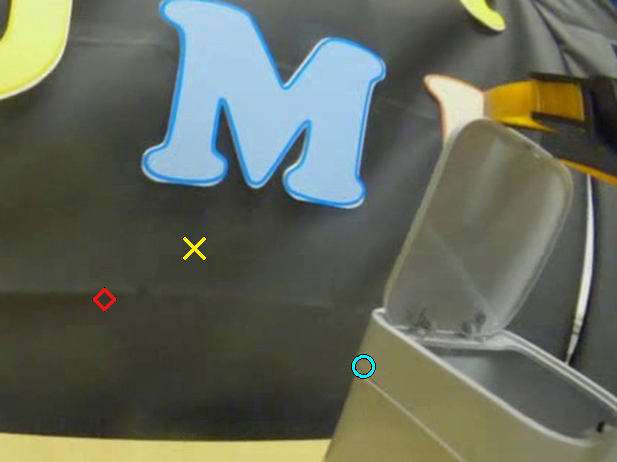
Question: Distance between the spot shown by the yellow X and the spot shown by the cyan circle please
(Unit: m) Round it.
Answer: 0.31 m

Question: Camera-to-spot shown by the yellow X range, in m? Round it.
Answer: 0.56 m

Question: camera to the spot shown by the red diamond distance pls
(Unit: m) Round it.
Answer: 0.51 m

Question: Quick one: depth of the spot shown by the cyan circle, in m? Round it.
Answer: 0.32 m

